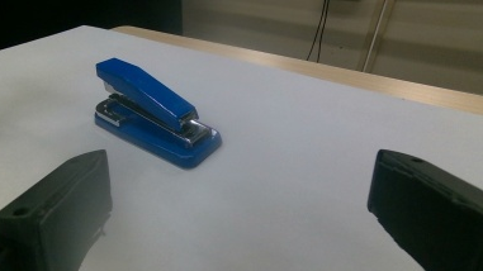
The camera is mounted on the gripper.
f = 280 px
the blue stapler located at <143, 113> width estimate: 2.3 inches.
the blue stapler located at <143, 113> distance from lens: 9.8 inches.
